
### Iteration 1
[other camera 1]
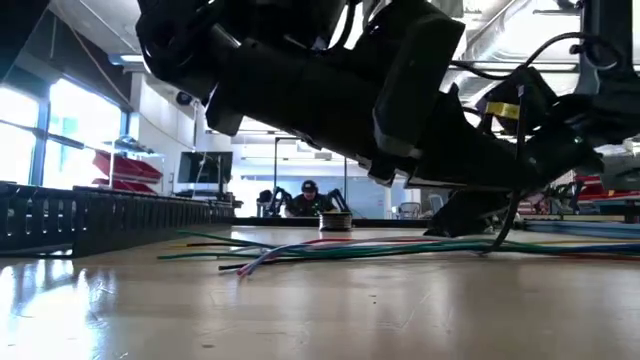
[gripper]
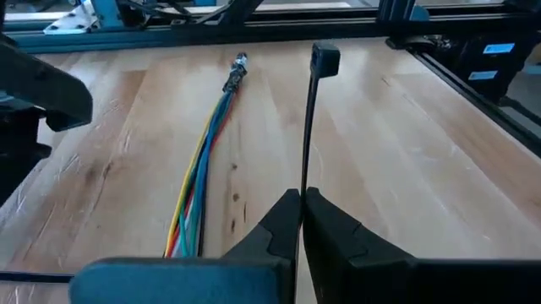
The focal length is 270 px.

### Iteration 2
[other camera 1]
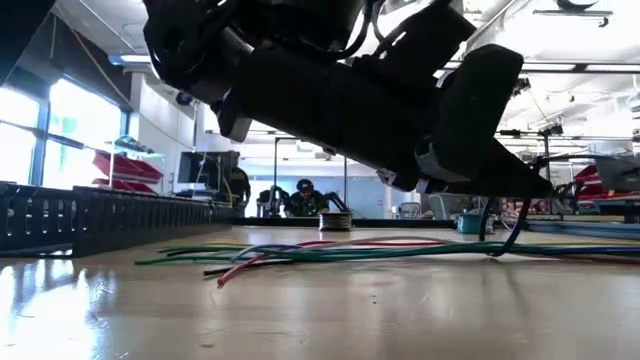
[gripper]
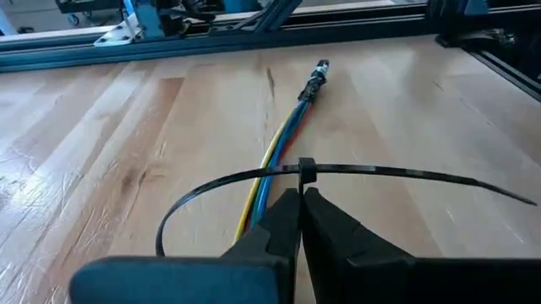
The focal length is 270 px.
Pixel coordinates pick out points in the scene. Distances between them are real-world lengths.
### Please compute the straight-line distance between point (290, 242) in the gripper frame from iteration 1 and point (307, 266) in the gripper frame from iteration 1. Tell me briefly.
approx 8.9 cm

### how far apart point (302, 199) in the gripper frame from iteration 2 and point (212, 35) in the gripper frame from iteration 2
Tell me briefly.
~31.3 cm

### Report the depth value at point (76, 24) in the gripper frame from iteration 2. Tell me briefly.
318.3 cm, roughly.

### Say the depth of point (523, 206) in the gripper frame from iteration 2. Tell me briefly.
Close to 15.2 cm.

